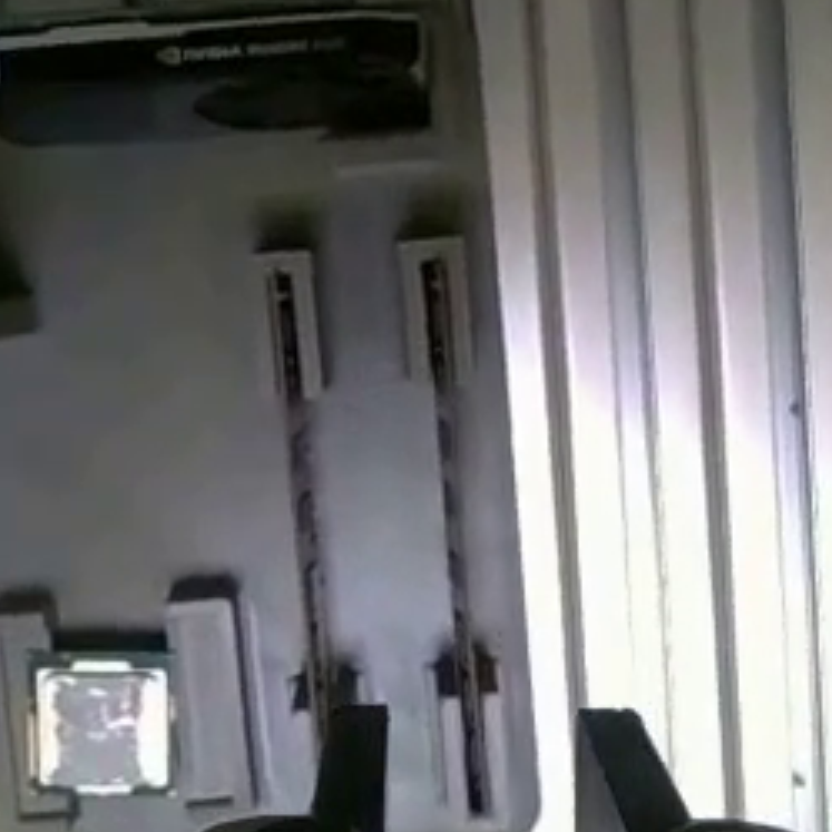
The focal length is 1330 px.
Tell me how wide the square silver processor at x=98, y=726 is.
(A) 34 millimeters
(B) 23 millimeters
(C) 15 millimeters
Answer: A
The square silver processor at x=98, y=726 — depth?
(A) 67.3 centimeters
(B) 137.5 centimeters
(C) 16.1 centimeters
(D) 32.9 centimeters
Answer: D
